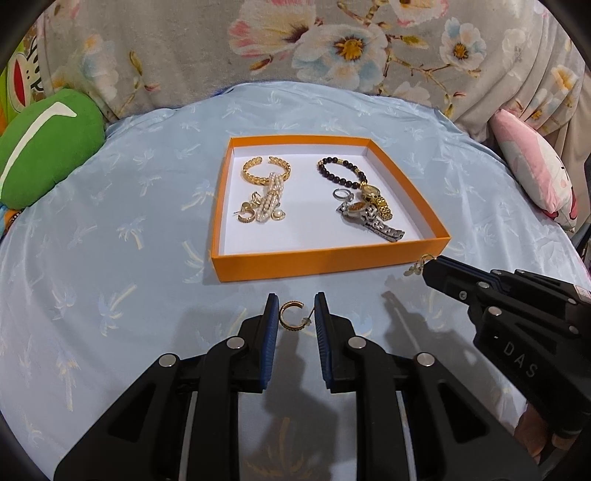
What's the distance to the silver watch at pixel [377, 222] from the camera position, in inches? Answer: About 8.4 in from the camera.
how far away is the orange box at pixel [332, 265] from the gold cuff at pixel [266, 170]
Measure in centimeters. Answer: Best guess: 16.4 cm.
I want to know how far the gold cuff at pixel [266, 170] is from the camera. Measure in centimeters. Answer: Estimated at 27.8 cm.
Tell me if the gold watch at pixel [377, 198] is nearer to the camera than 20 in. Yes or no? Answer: yes
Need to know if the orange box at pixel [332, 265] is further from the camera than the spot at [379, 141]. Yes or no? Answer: no
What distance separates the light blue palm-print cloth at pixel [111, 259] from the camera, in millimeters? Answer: Close to 170 mm.
